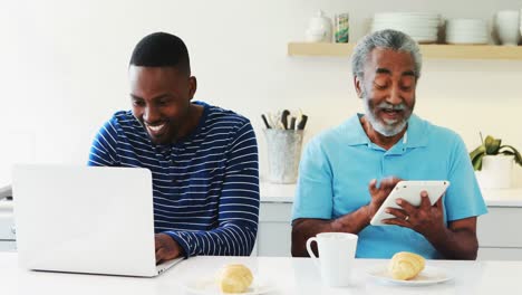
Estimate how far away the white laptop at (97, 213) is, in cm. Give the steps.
Edges: (17, 251), (181, 258)
Actual span: about 35.1 cm
Span in pixels = sqrt((181 - 17)^2 + (258 - 251)^2) = 164 px
Focal length: about 890 px
Distance from the camera = focal length * actual span / span in pixels = 890 * 35.1 / 164 = 190.5 cm
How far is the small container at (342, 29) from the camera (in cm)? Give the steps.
Edges: (341, 13), (341, 43)
Actual span: about 12.0 cm
Span in pixels = 43 - 13 = 30 px
Distance from the camera = focal length * actual span / span in pixels = 890 * 12.0 / 30 = 356.0 cm
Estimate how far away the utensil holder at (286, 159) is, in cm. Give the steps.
Edges: (283, 129), (283, 184)
Actual span: about 21.8 cm
Span in pixels = 184 - 129 = 55 px
Distance from the camera = focal length * actual span / span in pixels = 890 * 21.8 / 55 = 352.8 cm
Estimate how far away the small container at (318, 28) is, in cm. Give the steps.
Edges: (320, 10), (320, 42)
Actual span: about 13.1 cm
Span in pixels = 42 - 10 = 32 px
Distance from the camera = focal length * actual span / span in pixels = 890 * 13.1 / 32 = 364.3 cm
